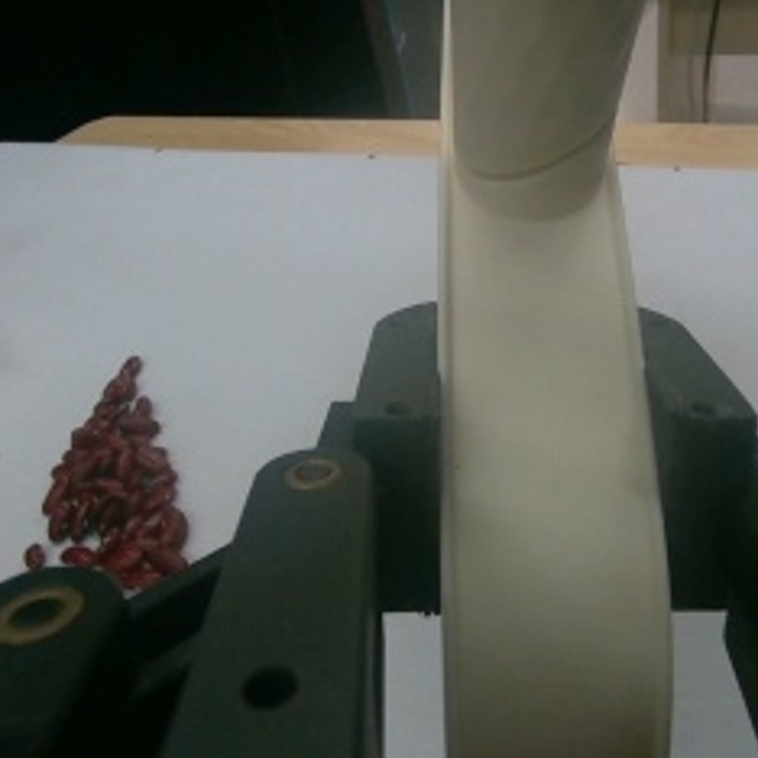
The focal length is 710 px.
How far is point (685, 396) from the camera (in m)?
0.08
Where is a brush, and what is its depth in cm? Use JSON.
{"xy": [539, 383], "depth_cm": 8.6}
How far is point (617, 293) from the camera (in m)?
0.09
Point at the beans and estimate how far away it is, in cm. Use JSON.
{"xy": [111, 474], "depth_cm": 27.8}
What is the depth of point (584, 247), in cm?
9.5
